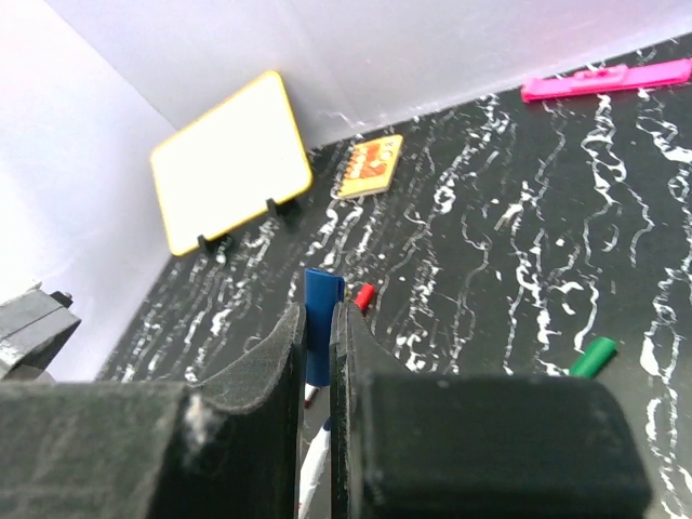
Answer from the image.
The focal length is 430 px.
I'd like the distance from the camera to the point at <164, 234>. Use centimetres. 84.0 centimetres.
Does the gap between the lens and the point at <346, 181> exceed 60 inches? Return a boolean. False
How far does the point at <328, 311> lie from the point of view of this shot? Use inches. 5.6 inches.
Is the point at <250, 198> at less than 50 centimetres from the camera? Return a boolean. False
